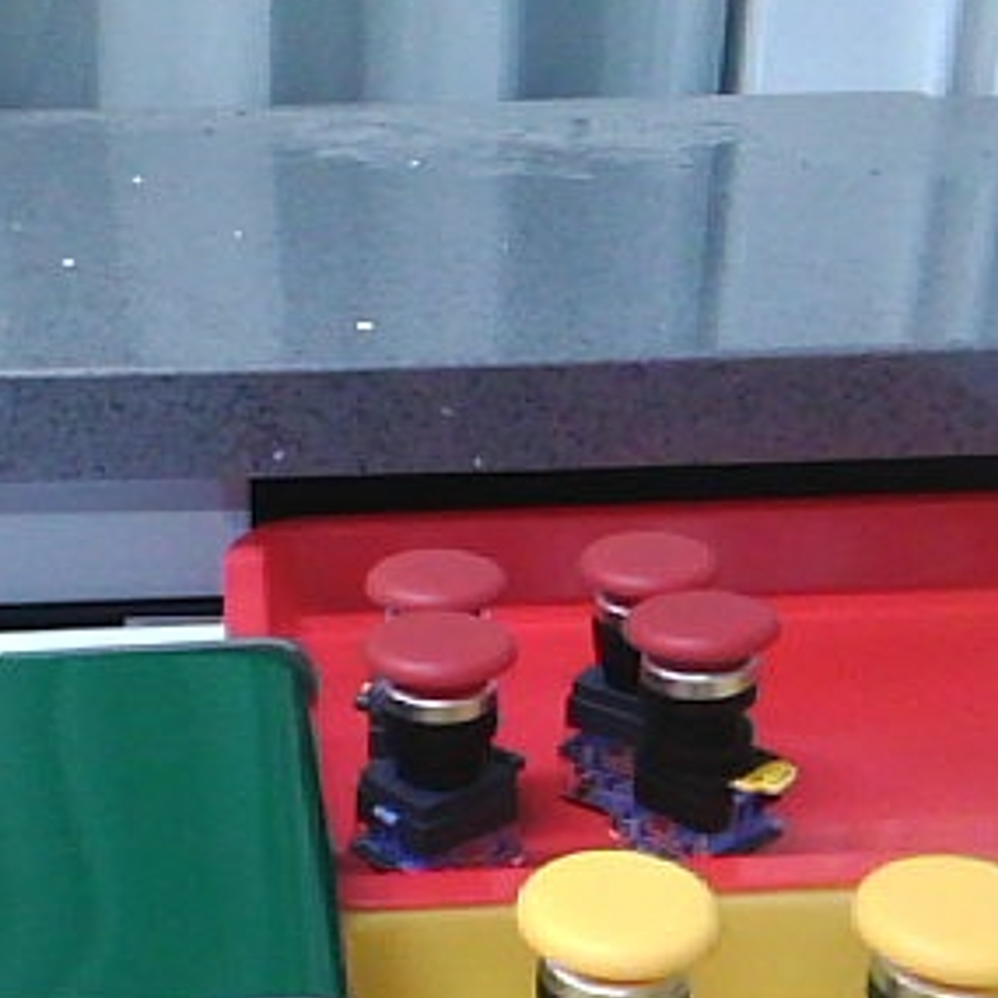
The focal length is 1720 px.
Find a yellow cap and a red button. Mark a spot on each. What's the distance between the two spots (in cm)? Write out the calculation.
Yellow cap: pixel (621, 915), depth ~ 31.6 cm
Red button: pixel (435, 653), depth ~ 41.5 cm
Offset in the image plane ~ 6.0 cm
Depth offset = 41.5 - 31.6 = 9.9 cm
Total distance = sqrt(offset in the image plane**2 + depth offset**2) = sqrt(6.0**2 + 9.9**2) = 11.6 cm
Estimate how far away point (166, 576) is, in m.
0.625
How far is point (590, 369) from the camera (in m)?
0.575
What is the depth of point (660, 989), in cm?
31.3
